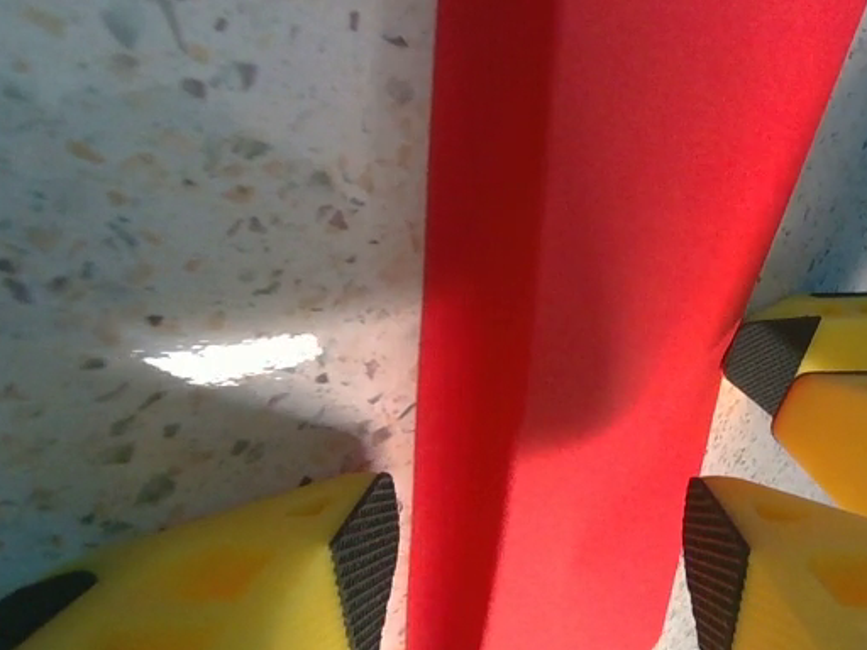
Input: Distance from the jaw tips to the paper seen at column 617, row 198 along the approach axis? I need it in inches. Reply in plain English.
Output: Depth-wise, along the approach, the paper seen at column 617, row 198 lies in front of the fingers by 1.0 in.
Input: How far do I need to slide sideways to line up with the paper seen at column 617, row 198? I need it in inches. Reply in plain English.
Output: In the left-right direction, the paper seen at column 617, row 198 is displaced from the claw by 0.5 in to the right.
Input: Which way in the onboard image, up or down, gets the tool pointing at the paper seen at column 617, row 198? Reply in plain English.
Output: Judging by the wrist camera, the tool tip reaches alignment with the paper seen at column 617, row 198 by moving up.
